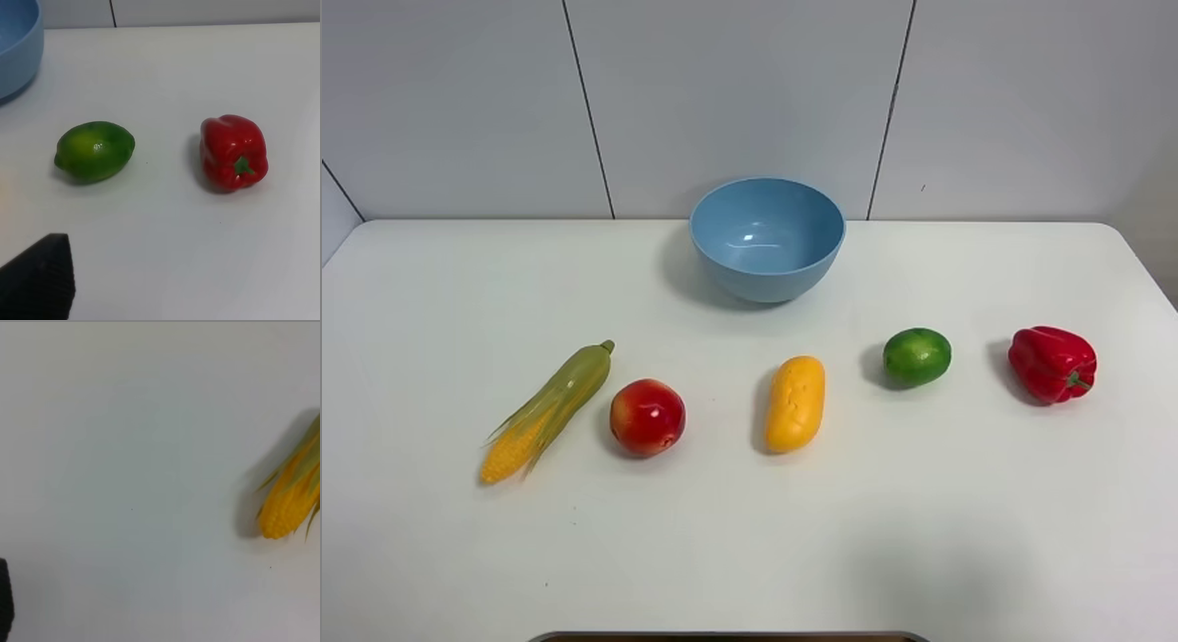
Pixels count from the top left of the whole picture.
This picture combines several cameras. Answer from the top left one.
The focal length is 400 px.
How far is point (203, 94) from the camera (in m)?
0.55
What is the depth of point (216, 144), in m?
0.42
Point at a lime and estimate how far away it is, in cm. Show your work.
Position in the image: (94, 151)
Edge pixels: (70, 176), (118, 124)
Span in the image = √((118 − 70)² + (176 − 124)²) = 71 px
Real span ≈ 7.5 cm
Depth = focal length × real span / span in the image = 400 × 7.5 / 71 = 42.3 cm
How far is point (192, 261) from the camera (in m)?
0.39
